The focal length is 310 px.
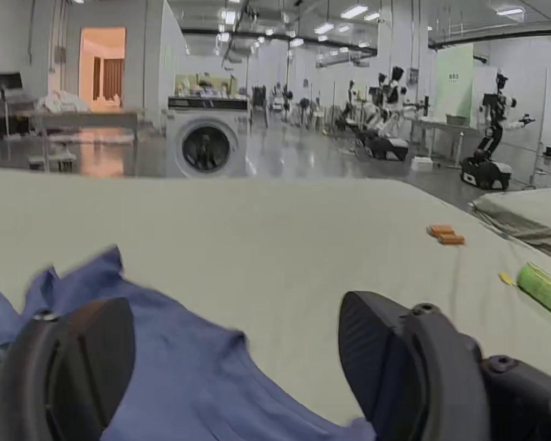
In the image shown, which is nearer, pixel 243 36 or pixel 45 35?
pixel 45 35

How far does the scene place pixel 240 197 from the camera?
89.3 cm

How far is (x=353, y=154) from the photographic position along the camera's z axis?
5.207m

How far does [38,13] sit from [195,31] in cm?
425.3

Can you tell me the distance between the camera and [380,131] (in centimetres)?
481.1

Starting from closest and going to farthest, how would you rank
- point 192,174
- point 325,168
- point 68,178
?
1. point 68,178
2. point 192,174
3. point 325,168

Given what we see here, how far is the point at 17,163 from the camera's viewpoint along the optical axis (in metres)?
2.886

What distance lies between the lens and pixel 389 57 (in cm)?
615.4

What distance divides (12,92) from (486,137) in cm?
795.0

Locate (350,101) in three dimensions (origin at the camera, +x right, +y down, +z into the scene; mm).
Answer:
(2059, -3092, 7656)

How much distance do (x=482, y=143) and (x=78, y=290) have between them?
15.040 feet

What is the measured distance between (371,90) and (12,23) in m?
7.746

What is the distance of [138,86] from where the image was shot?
5885mm

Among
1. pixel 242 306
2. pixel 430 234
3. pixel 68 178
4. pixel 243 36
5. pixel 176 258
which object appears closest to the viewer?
pixel 242 306

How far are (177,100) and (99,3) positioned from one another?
584.7cm

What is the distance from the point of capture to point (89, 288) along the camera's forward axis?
15.40 inches

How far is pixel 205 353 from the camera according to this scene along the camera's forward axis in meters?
0.356

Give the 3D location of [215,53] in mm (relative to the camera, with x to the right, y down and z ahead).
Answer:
(-1591, -4538, 7454)

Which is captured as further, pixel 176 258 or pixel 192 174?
pixel 192 174

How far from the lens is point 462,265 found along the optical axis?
593mm

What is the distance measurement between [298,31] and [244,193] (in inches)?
336.51

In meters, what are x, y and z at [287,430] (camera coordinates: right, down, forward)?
(0.017, 0.214, 0.272)

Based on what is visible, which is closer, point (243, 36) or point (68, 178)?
point (68, 178)
